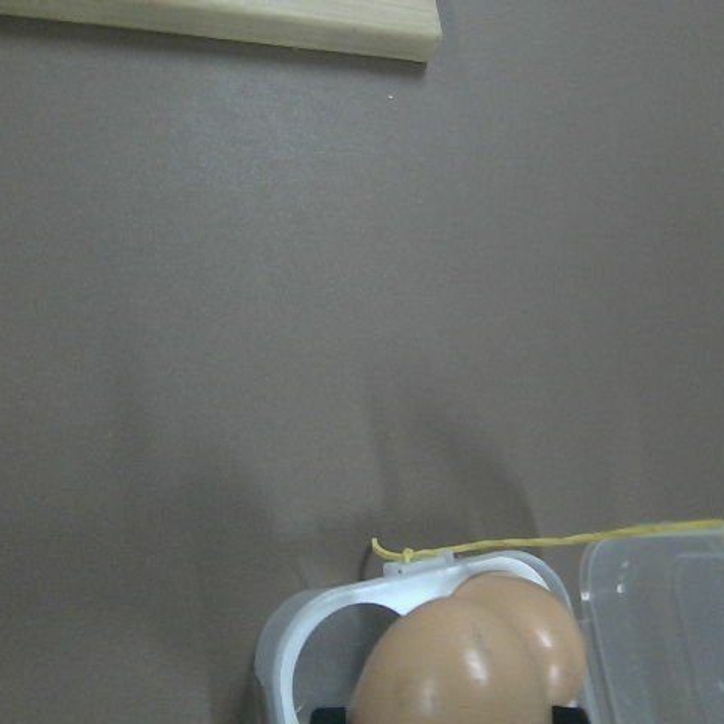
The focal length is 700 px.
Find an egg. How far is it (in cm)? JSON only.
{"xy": [450, 664], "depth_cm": 14.4}
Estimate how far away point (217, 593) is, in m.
0.227
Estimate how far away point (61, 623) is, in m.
0.208
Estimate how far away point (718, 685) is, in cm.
21.4
